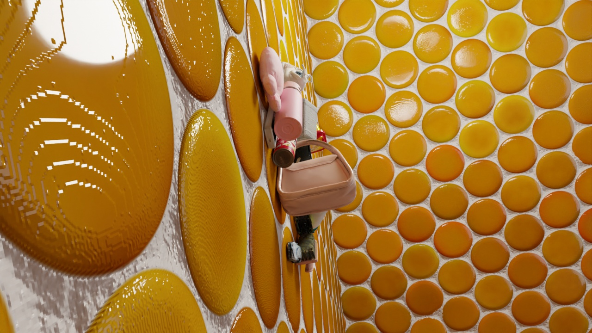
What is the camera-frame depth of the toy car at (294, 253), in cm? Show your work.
Opposite edges: (294, 241), (294, 263)
Physical size parallel to the image plane ≈ 5.6 cm
Size in the image = 263 - 241 = 22 px
Focal length ≈ 420 px
Distance = focal length * physical size / size in the image = 420 * 5.6 / 22 = 106.9 cm
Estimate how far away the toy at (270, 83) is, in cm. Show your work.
Opposite edges: (270, 47), (274, 111)
Physical size parallel to the image plane ≈ 14.9 cm
Size in the image = sqrt((274 - 270)^2 + (111 - 47)^2) = 64 px
Distance = focal length * physical size / size in the image = 420 * 14.9 / 64 = 97.8 cm
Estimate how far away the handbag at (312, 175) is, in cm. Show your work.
Opposite edges: (276, 181), (356, 181)
Physical size parallel to the image plane ≈ 20.4 cm
Size in the image = 356 - 276 = 80 px
Distance = focal length * physical size / size in the image = 420 * 20.4 / 80 = 107.1 cm
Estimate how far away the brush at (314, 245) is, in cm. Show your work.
Opposite edges: (310, 233), (306, 272)
Physical size parallel to the image plane ≈ 11.4 cm
Size in the image = sqrt((310 - 306)^2 + (272 - 233)^2) = 39 px
Distance = focal length * physical size / size in the image = 420 * 11.4 / 39 = 122.8 cm
